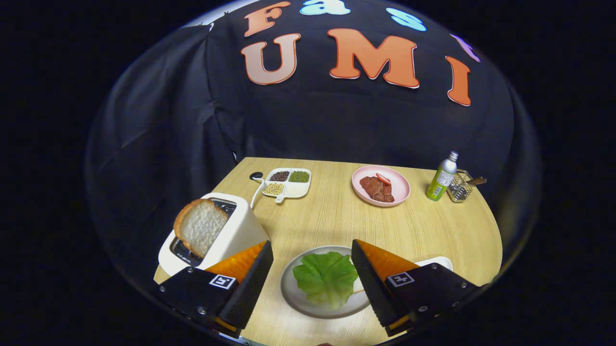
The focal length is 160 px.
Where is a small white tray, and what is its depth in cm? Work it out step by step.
Location: (294, 189)
Endpoints: (263, 185), (309, 185)
Size in pixels = 309 - 263 = 46 px
True size ~ 15.8 cm
Depth = focal length * true size / size in pixels = 160 * 15.8 / 46 = 55.0 cm
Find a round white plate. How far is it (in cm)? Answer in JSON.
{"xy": [294, 294], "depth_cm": 22.1}
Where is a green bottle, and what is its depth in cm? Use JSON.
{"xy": [433, 193], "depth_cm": 41.2}
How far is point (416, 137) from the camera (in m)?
0.575
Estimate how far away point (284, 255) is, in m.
0.319
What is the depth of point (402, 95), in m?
0.472
